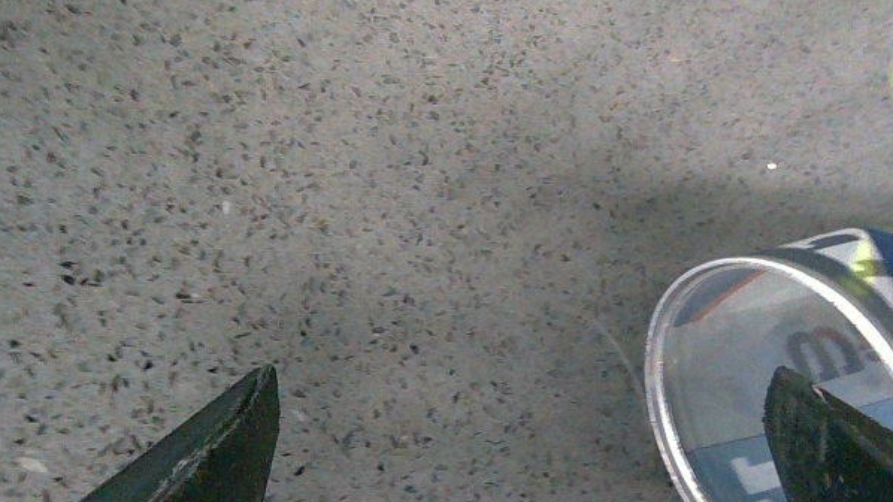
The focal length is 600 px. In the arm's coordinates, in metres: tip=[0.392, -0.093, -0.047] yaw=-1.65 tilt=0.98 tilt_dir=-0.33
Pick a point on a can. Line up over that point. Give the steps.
Can: at (872, 329)
Going straight down, the gripper lands at: (418, 431)
Offset right in the image ≈ 0.074 m
Offset up in the image ≈ 0.017 m
Image right, in the arm's axes = (cos(yaw), sin(yaw)) = (cos(-1.65), sin(-1.65)) = (-0.079, -0.997)
Image up, in the arm's axes = (-sin(yaw), cos(yaw)) = (0.997, -0.079)
Move = offset right · image right + offset up · image up = 0.074 · (-0.079, -0.997) + 0.017 · (0.997, -0.079) = (0.011, -0.075) m
Goal = tip + move = (0.392, -0.093) + (0.011, -0.075) = (0.403, -0.168) m
Distance to move = √(0.011² + (-0.075)²) = 0.076 m
Lined up before moving (within 0.02 m)? 0.076 ≥ 0.02, so no
